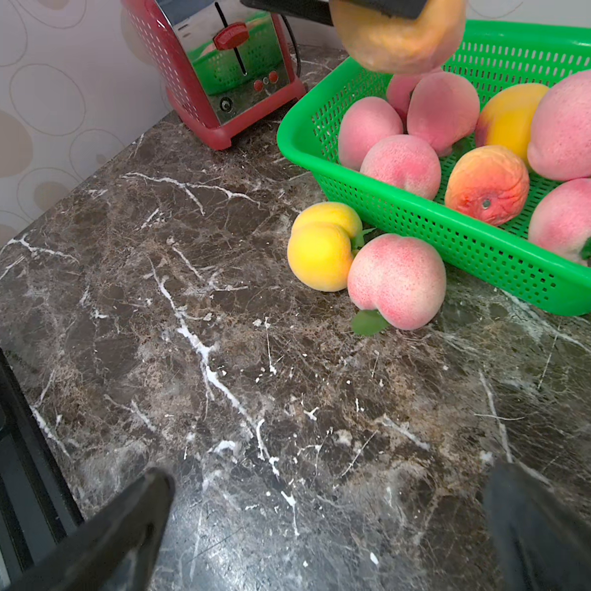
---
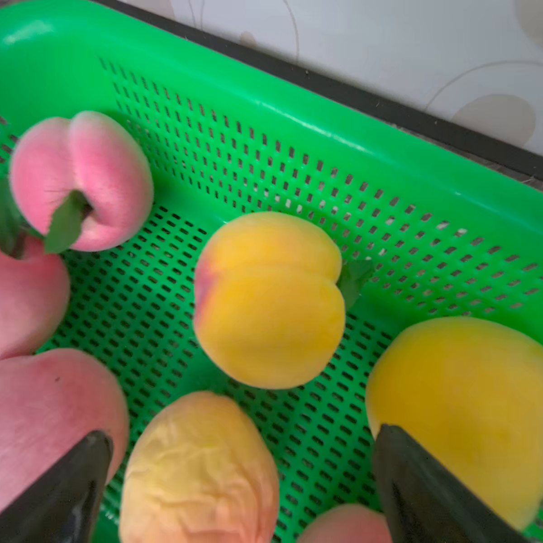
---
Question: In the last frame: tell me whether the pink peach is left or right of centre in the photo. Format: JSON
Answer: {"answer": "left"}

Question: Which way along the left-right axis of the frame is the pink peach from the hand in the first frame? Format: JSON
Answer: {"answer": "right"}

